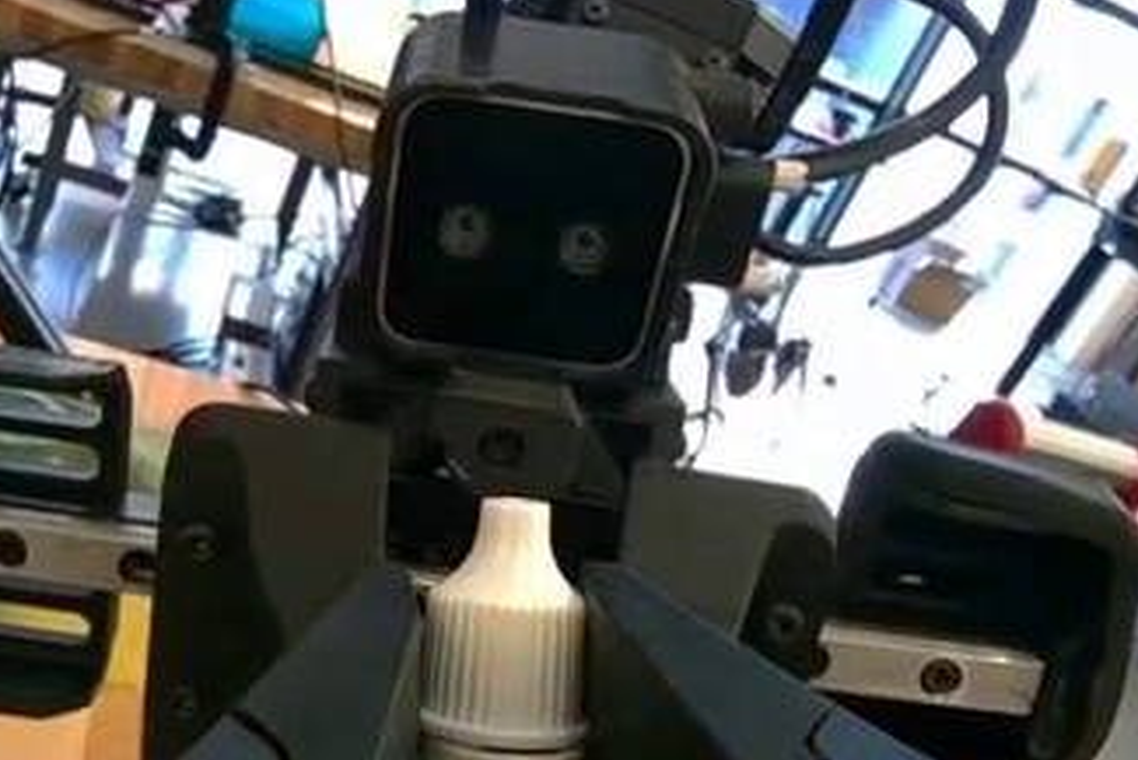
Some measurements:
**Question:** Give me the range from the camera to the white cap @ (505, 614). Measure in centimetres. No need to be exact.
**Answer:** around 9 centimetres

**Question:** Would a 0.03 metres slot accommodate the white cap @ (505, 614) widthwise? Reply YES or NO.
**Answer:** YES

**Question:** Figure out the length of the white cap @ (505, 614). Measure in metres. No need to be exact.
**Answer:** around 0.02 metres

